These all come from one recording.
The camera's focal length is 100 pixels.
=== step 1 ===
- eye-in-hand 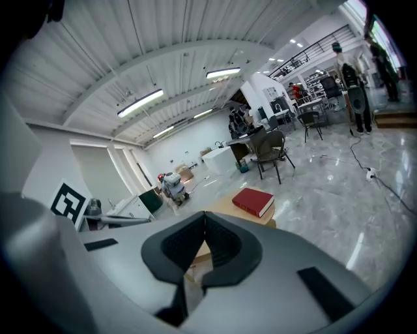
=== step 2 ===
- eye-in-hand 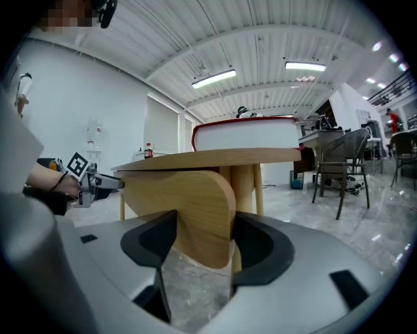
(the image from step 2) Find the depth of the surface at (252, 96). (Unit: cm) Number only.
308

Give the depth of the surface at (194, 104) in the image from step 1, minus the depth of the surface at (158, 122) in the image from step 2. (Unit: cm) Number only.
151

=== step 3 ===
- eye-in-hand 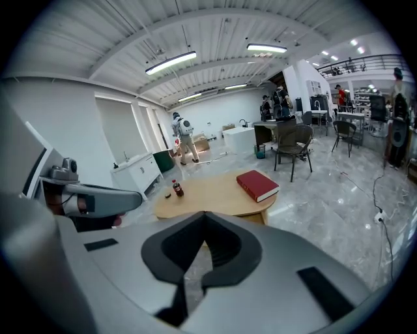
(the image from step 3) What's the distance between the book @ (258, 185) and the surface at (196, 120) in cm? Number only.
533

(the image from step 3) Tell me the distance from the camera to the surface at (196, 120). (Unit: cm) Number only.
517

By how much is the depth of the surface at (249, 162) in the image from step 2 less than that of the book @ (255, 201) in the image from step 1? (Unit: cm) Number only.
53

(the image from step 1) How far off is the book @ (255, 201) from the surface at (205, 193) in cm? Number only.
174

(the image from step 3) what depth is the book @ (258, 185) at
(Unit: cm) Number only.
60

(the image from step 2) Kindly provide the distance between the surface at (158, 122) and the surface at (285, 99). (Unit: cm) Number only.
484

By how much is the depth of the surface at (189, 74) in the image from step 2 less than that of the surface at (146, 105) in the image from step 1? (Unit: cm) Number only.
33

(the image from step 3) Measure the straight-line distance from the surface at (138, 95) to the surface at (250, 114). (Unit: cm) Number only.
533

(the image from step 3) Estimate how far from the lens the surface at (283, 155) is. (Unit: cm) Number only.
177

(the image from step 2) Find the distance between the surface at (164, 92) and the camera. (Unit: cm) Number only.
249

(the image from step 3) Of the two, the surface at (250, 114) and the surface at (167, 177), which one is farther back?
surface at (250, 114)

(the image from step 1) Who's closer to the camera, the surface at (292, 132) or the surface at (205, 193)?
surface at (205, 193)

